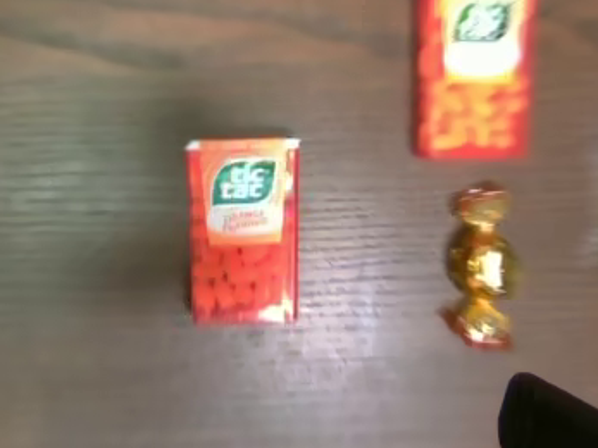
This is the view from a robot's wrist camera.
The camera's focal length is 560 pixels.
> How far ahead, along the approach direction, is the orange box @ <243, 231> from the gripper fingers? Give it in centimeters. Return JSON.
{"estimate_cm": 9.4}
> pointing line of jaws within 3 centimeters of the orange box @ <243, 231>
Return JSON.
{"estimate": true}
